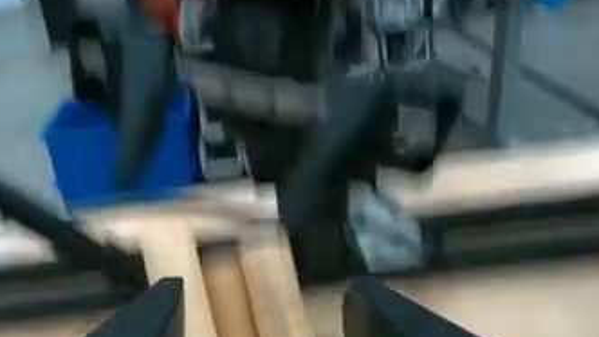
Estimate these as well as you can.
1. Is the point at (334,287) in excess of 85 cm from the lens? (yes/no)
No
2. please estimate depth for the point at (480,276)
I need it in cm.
47.0 cm
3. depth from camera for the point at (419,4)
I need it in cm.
204.0 cm
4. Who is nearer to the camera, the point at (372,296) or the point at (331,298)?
The point at (372,296)
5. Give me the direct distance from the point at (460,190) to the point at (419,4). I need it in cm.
158.3 cm
